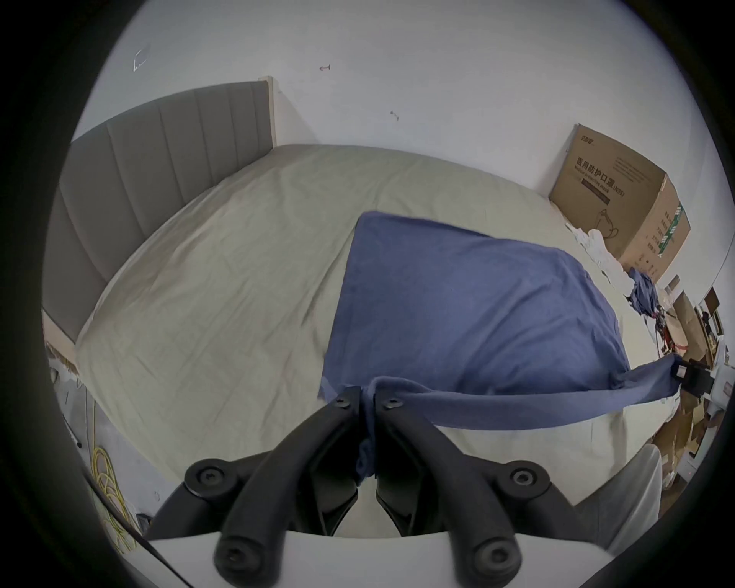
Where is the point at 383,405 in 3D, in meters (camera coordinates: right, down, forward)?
(0.006, 0.048, 0.085)

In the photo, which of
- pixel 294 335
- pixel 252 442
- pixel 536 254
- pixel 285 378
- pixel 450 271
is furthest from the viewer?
pixel 536 254

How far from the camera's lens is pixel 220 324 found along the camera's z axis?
0.240m

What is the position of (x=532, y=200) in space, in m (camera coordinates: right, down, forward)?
(0.715, -0.409, 0.708)

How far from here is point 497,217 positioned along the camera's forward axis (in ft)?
1.668

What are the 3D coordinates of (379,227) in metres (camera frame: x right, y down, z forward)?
(0.023, -0.127, 0.396)

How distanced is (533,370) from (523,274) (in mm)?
200

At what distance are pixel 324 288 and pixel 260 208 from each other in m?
0.291

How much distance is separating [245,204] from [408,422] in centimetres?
54.0

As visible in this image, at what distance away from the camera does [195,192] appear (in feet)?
1.586

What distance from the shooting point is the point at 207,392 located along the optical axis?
0.596 ft

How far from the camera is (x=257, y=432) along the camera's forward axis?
0.549 feet

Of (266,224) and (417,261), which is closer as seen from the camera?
(417,261)

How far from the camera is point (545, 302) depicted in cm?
30.5

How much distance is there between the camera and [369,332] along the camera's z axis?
25.5cm

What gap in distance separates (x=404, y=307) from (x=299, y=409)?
177 mm

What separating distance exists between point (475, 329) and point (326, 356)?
0.195 meters

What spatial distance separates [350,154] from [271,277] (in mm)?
692

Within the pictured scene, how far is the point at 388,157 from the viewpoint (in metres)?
0.745

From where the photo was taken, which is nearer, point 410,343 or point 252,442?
point 252,442

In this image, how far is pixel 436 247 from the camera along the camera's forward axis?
14.67 inches

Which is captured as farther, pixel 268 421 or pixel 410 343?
pixel 410 343

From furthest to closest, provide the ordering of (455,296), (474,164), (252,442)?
(474,164) → (455,296) → (252,442)
